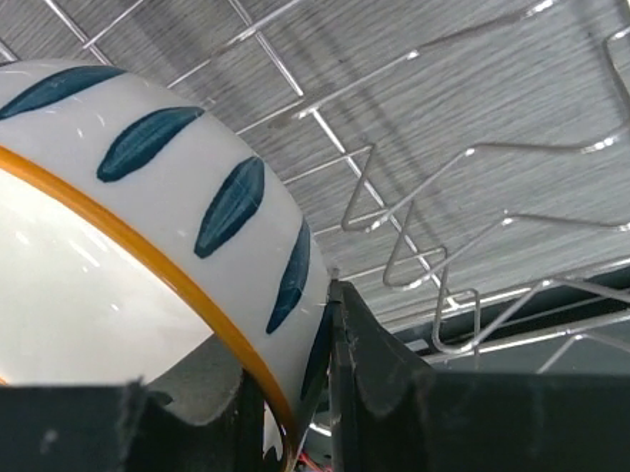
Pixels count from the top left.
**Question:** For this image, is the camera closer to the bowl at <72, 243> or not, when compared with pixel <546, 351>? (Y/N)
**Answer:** Y

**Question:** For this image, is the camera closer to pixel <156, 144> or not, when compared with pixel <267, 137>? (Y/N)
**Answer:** Y

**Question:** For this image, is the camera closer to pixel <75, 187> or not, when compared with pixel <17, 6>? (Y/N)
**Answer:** Y

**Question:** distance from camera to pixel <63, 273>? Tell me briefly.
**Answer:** Close to 16.4 cm.

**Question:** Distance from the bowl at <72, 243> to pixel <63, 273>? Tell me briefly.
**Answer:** Around 1.0 cm, point to point.

